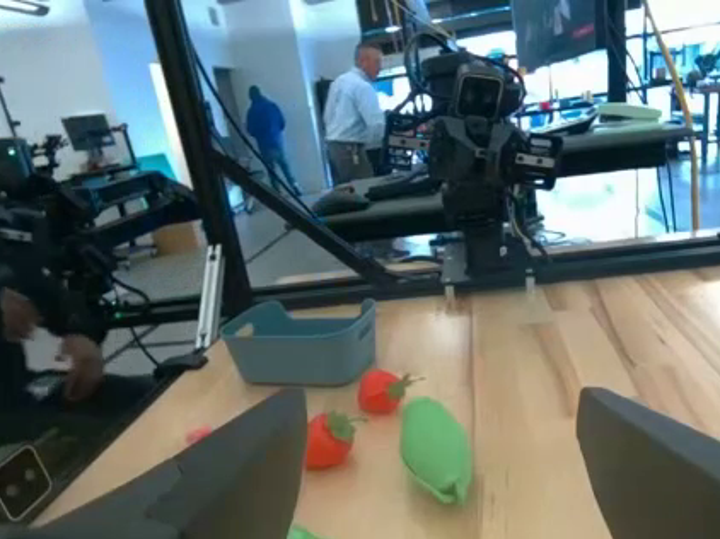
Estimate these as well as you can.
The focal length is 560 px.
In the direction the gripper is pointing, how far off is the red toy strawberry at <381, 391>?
13.3 in
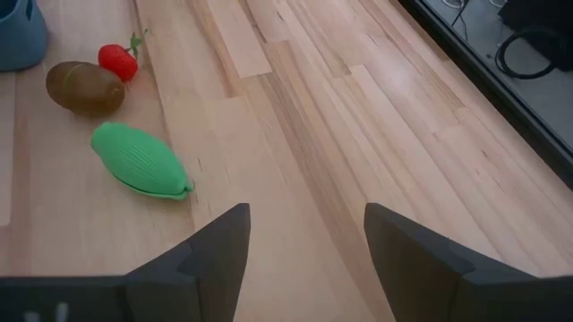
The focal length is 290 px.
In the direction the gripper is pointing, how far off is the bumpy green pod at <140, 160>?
5.0 in
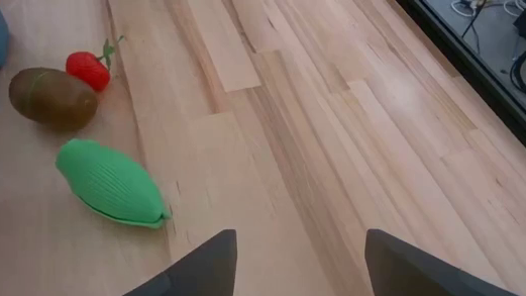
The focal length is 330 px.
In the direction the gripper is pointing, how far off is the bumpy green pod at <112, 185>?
5.0 in
